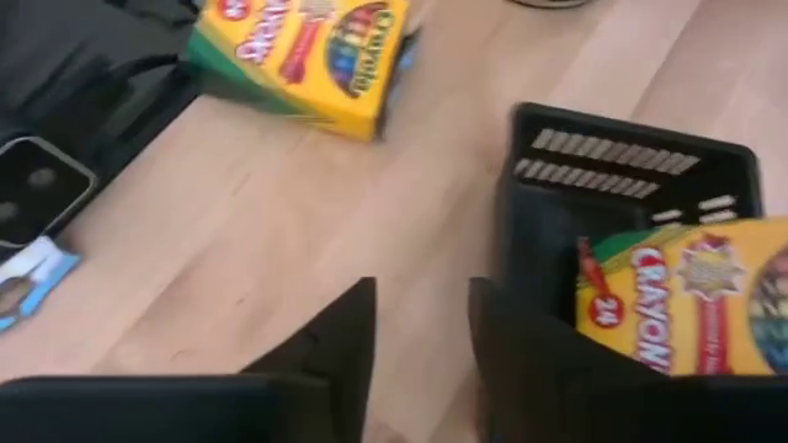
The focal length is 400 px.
Prompt: Would taping a card over the left half of the image leave the multicoloured packet at pixel (682, 287) mostly uncovered?
Response: yes

Prompt: If this image were split down the middle into two tiles, which tile would hold the part of the black basket at pixel (603, 177), left or right?
Response: right

